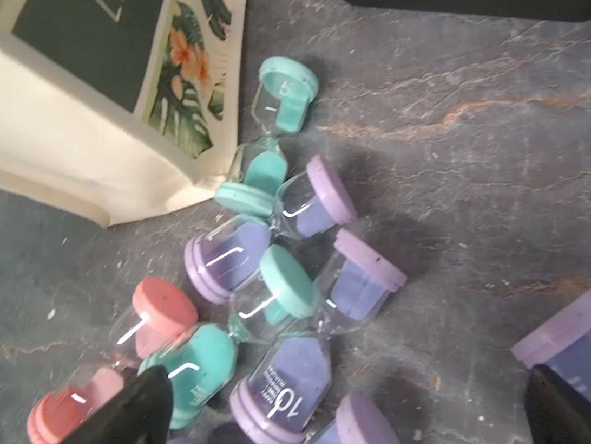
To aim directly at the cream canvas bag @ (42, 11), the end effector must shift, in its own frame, up.
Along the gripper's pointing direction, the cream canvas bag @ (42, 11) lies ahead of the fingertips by 0.12 m.
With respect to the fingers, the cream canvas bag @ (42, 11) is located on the left.
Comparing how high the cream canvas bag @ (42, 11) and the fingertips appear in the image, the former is higher.
